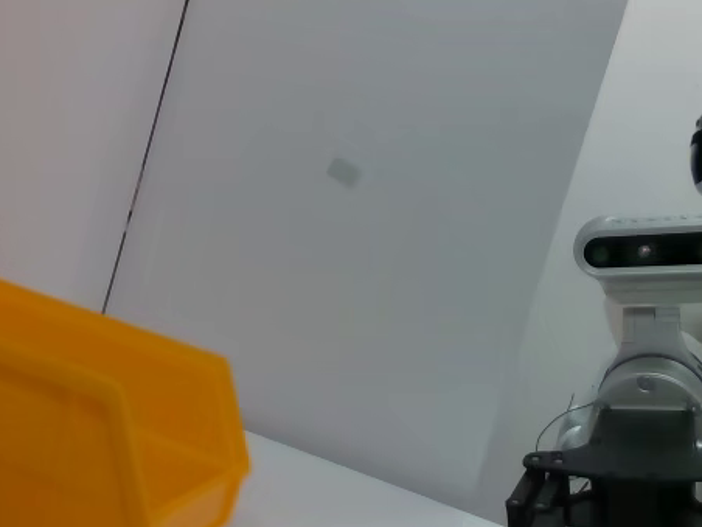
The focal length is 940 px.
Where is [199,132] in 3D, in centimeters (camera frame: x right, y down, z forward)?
(-14.8, -12.8, 92.6)

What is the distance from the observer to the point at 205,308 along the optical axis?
0.928m

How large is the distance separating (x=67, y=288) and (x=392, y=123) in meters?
0.337

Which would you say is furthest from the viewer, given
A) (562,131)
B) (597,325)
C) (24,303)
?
(597,325)

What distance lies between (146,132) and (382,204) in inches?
9.56

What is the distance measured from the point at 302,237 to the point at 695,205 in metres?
1.815

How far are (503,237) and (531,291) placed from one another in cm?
5.6

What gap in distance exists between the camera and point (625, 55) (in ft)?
8.273

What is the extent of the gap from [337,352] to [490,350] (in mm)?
144

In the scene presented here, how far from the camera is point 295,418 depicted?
0.911 meters

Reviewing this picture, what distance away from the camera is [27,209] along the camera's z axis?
77.0 cm

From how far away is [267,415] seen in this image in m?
0.916

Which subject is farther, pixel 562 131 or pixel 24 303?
pixel 562 131

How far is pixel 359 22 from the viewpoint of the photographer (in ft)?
2.927

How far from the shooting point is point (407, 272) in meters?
0.887

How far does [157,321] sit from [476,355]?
12.44 inches

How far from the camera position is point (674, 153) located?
2474 mm

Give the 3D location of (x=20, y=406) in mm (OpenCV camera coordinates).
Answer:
(-163, 71, 464)

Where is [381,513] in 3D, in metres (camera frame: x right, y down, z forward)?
(0.025, 0.204, 0.766)

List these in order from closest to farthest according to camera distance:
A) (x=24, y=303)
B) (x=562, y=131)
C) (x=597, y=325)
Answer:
(x=24, y=303)
(x=562, y=131)
(x=597, y=325)

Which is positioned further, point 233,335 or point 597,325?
point 597,325

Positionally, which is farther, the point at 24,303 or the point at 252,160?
the point at 252,160

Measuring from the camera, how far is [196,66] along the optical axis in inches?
36.42
